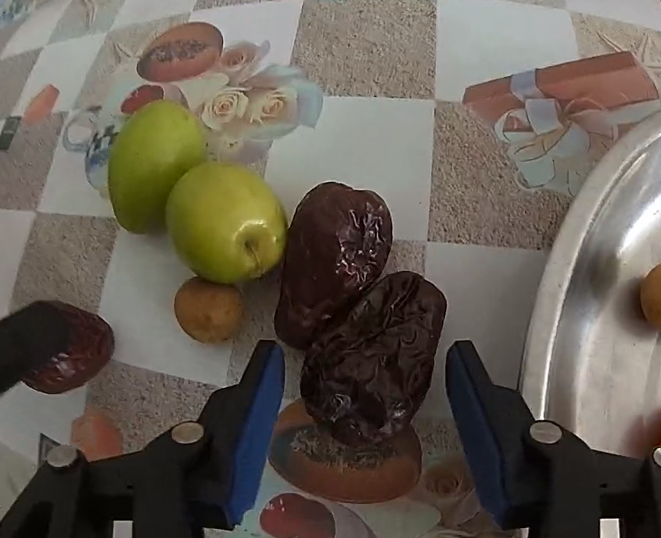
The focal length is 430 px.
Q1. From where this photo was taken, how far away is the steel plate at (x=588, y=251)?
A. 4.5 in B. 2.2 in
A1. A. 4.5 in

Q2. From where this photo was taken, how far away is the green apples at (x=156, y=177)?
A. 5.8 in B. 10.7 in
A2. A. 5.8 in

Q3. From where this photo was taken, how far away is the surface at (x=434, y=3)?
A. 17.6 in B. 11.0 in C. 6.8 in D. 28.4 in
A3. C. 6.8 in

